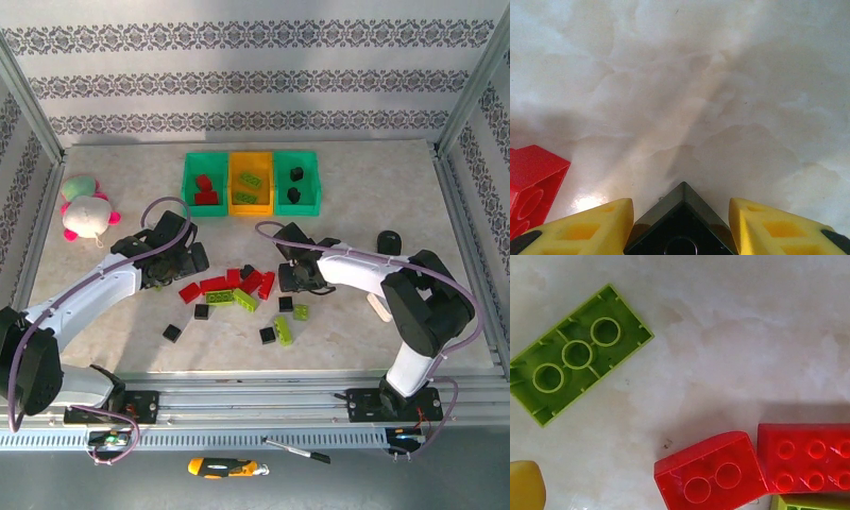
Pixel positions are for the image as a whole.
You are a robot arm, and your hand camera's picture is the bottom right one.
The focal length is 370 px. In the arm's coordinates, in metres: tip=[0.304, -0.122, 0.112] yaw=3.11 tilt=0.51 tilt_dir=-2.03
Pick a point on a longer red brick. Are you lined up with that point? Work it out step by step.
Longer red brick: at (820, 459)
Spot straight below the gripper: (682, 416)
Gap right in the picture ≈ 0.067 m
Gap up in the picture ≈ -0.020 m
Picture right, in the arm's axes = (cos(yaw), sin(yaw)) = (cos(3.11), sin(3.11)) = (-1.000, 0.032)
Picture up, in the arm's axes = (-sin(yaw), cos(yaw)) = (-0.032, -1.000)
Move = gap right * picture right + gap up * picture up = 0.067 * (-1.000, 0.032) + (-0.020) * (-0.032, -1.000) = (-0.066, 0.022) m
New position = tip + move = (0.304, -0.122) + (-0.066, 0.022) = (0.238, -0.100) m
Length of the move = sqrt((-0.066)^2 + 0.022^2) = 0.070 m
Lined up (within 0.02 m)? 0.070 >= 0.02, so no
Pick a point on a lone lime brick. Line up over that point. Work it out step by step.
Lone lime brick: at (575, 353)
Spot straight below the gripper: (682, 416)
Gap right in the picture ≈ -0.050 m
Gap up in the picture ≈ 0.032 m
Picture right, in the arm's axes = (cos(yaw), sin(yaw)) = (cos(3.11), sin(3.11)) = (-1.000, 0.032)
Picture up, in the arm's axes = (-sin(yaw), cos(yaw)) = (-0.032, -1.000)
Move = gap right * picture right + gap up * picture up = -0.050 * (-1.000, 0.032) + 0.032 * (-0.032, -1.000) = (0.049, -0.034) m
New position = tip + move = (0.304, -0.122) + (0.049, -0.034) = (0.353, -0.156) m
Length of the move = sqrt(0.049^2 + (-0.034)^2) = 0.060 m
Lined up before moving (within 0.02 m)? 0.060 >= 0.02, so no
